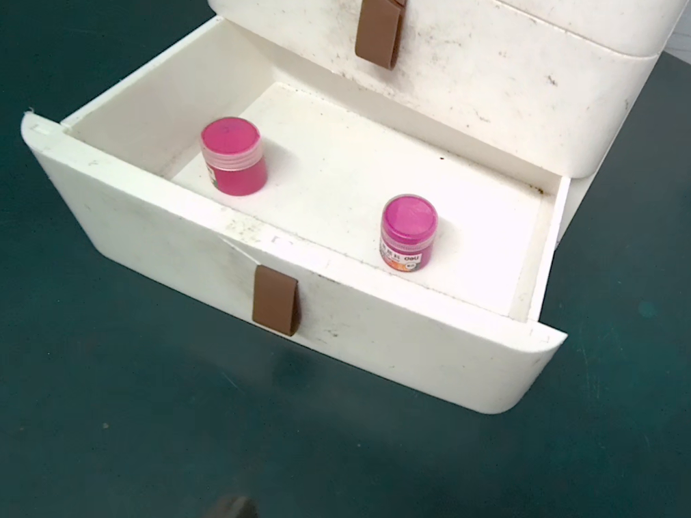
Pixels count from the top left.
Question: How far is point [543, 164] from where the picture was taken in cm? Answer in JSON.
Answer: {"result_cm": 27.3}

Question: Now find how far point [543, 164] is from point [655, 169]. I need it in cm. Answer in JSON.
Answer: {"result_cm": 21.1}

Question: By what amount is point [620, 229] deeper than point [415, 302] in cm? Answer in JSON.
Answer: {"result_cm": 13.2}

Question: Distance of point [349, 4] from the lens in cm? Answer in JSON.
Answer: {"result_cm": 27.3}

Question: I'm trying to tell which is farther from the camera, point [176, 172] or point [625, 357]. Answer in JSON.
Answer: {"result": "point [176, 172]"}

